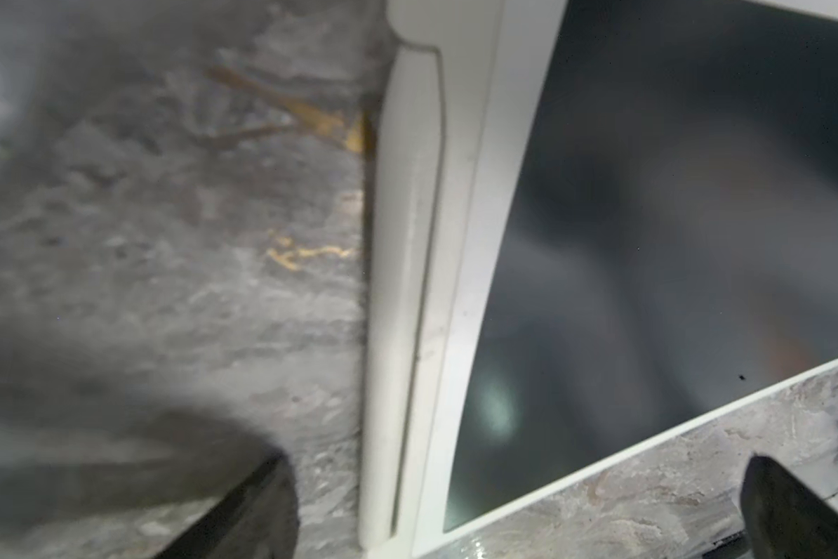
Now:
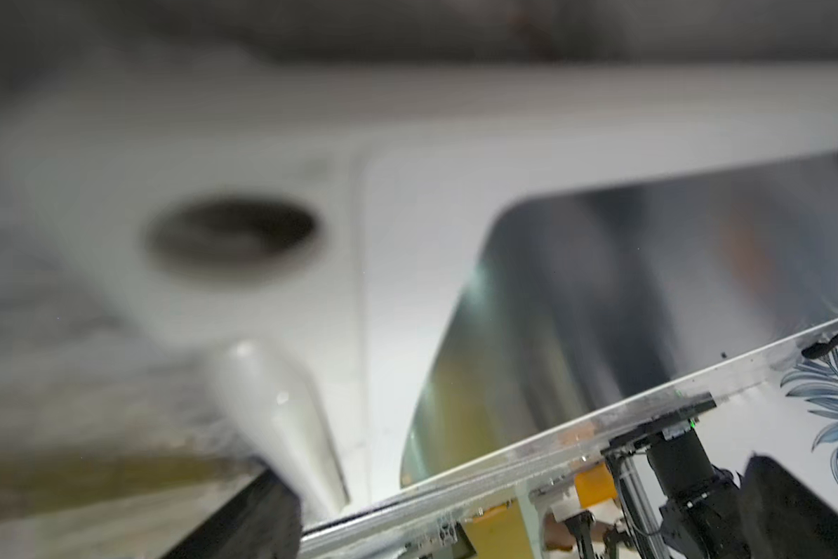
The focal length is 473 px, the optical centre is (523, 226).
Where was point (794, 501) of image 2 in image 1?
on the gripper
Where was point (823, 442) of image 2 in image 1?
out of view
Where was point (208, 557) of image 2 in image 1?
on the gripper
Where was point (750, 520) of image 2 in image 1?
on the gripper
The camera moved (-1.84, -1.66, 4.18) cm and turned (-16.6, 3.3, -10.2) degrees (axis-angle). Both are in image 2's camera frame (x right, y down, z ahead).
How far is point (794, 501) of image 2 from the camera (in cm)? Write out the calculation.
Same point in image 1: it moves with the camera, so can't triangulate
Depth by eye ≈ 7.9 cm
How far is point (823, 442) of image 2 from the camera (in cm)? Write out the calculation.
Same point in image 1: out of view, so can't triangulate
Depth by eye ≈ 73.1 cm
